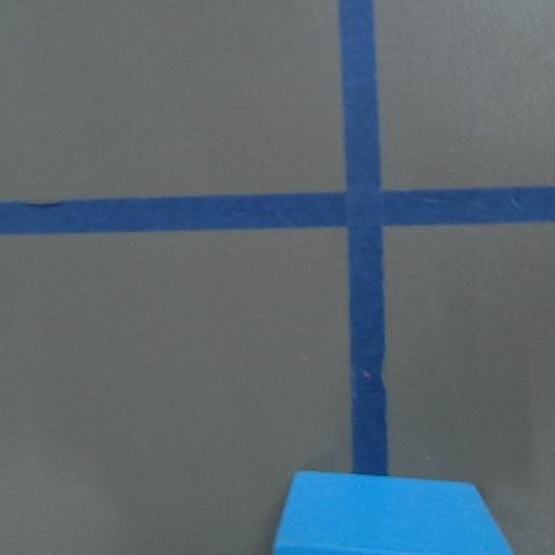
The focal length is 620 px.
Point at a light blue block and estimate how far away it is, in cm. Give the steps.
Location: (350, 524)
Edges: (280, 524), (496, 524)
Apparent size = 496 - 280 = 216 px
Actual size ≈ 5.0 cm
Depth = focal length · actual size / apparent size = 620 · 5.0 / 216 = 14.4 cm
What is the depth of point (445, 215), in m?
0.176
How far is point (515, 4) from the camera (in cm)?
17.6
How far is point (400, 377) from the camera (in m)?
0.176
